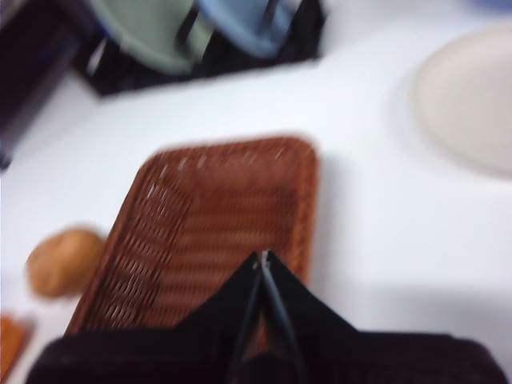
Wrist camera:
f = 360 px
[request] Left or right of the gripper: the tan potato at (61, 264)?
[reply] left
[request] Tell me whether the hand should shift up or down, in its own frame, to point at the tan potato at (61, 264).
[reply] down
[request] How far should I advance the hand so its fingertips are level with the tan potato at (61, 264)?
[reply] approx. 20.1 cm
